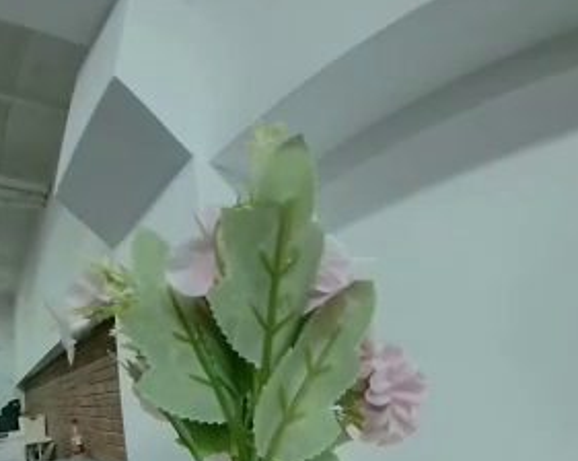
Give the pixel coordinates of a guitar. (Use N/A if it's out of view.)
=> N/A
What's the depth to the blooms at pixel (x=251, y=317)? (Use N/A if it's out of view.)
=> 3.9 in.
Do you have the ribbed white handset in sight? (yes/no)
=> No.
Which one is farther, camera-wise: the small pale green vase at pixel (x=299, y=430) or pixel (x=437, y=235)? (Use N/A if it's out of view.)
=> N/A
